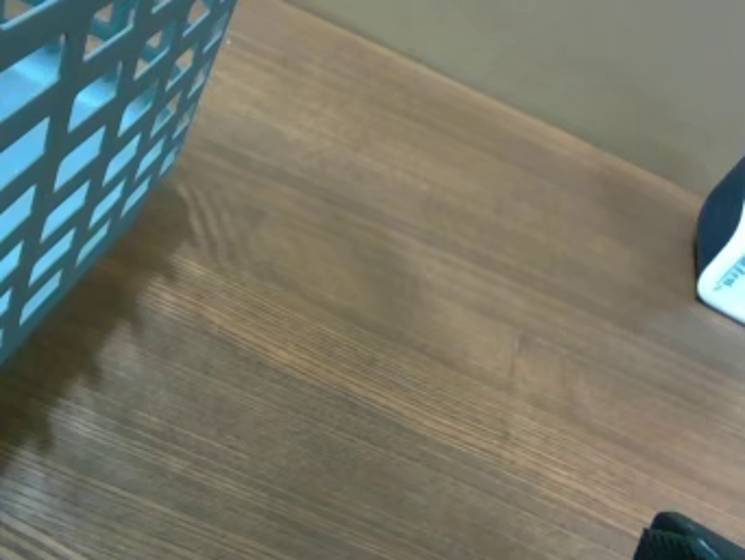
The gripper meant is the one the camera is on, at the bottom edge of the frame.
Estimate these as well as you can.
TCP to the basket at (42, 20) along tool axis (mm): 83
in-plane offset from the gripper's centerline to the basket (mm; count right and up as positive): -50, 61
